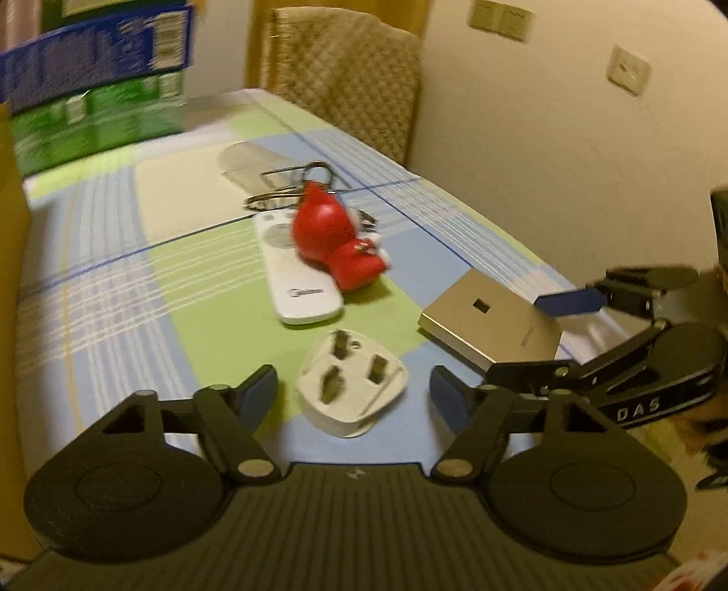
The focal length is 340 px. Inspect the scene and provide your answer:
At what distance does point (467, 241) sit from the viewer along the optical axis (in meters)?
0.306

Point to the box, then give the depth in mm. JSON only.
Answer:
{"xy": [492, 318], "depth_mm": 210}

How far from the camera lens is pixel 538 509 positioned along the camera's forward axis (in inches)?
1.72

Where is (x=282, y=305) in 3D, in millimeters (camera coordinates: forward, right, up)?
(196, -44, -10)

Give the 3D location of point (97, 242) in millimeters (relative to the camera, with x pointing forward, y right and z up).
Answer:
(222, -217, 39)

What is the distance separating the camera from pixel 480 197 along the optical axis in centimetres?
85.0

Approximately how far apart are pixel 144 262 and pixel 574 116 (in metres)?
0.814

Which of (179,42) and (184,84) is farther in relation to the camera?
(184,84)

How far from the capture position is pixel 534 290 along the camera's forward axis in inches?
10.56

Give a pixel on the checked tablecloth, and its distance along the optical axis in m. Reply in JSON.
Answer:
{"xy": [137, 291], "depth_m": 0.197}

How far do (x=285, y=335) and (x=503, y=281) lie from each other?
18.6 cm

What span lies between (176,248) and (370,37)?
686 mm

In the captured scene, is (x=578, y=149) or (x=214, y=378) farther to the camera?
(x=578, y=149)

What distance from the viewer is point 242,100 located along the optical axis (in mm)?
535

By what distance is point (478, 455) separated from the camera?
6.3 centimetres

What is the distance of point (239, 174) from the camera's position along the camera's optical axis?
306mm

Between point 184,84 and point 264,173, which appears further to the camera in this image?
point 184,84

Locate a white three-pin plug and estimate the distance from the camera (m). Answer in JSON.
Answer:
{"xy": [353, 393], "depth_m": 0.138}

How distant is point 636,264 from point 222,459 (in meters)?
0.836

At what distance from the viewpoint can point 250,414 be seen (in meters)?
0.109
